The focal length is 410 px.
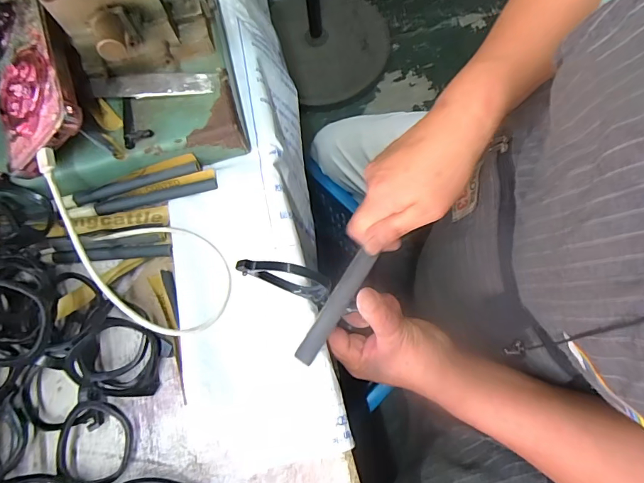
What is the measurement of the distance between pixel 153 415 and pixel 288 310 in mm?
121

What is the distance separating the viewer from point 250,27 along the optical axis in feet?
1.353

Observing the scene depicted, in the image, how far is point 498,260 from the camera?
12.90 inches

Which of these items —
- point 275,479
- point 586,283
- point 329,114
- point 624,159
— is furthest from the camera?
point 329,114

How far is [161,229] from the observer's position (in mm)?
323

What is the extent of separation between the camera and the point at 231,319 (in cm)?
30.1

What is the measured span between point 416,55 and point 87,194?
1185mm

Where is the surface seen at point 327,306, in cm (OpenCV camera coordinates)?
(0.4, 4.7, 29.5)

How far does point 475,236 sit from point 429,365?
0.411 ft

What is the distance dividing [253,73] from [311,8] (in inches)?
42.78

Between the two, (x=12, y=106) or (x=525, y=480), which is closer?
(x=12, y=106)

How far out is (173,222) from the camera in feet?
1.077

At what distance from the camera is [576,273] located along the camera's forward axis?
0.693 ft

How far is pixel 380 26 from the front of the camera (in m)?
1.315

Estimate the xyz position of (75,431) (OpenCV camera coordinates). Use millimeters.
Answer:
(-175, 135, 289)

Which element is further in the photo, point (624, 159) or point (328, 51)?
point (328, 51)

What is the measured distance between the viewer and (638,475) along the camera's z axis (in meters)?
0.254

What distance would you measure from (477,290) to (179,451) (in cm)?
26.6

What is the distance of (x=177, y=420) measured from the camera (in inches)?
11.35

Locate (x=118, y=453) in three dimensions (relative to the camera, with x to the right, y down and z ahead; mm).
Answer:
(-142, 148, 284)

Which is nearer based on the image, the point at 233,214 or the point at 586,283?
the point at 586,283

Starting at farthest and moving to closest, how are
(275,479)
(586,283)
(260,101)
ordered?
(260,101), (275,479), (586,283)

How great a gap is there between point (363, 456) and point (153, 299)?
0.590 metres
